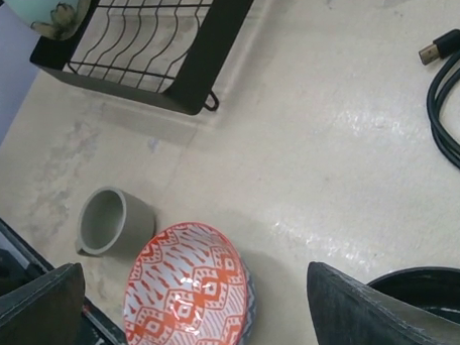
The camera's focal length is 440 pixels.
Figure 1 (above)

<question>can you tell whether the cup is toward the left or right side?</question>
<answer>Left</answer>
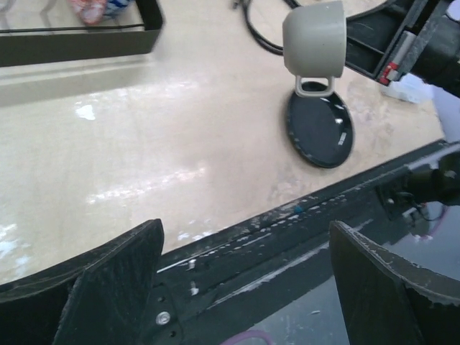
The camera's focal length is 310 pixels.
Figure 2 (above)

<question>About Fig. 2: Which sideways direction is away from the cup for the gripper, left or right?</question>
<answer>Left</answer>
